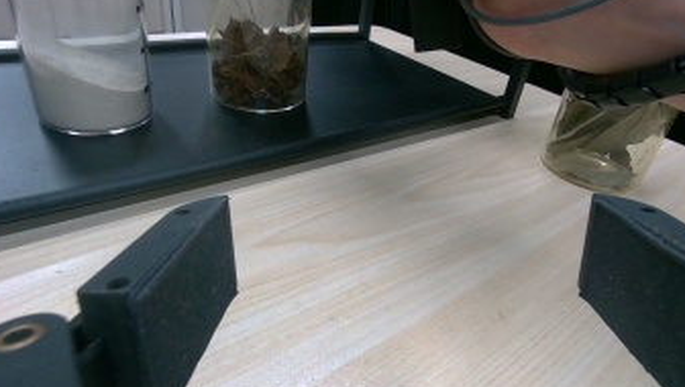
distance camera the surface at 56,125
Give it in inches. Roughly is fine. About 9in from the camera.
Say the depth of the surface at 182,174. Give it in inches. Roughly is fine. Roughly 8in.
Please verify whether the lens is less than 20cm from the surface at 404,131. No.
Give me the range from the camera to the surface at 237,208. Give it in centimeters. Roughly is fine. 22cm, roughly.
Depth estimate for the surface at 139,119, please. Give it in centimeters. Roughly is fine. That's 25cm.
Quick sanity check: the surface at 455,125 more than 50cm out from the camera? No.
